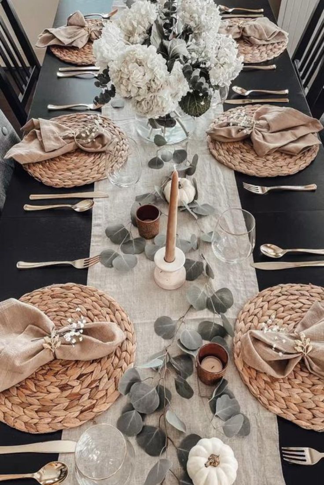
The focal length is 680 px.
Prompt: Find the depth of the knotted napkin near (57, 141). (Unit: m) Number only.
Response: 2.030

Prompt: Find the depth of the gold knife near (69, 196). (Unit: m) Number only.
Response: 1.960

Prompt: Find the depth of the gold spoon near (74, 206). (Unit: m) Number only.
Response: 1.931

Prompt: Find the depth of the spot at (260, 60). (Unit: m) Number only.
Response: 2.401

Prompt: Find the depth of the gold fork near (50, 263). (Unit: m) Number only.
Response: 1.808

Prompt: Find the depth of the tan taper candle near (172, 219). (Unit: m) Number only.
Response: 1.627

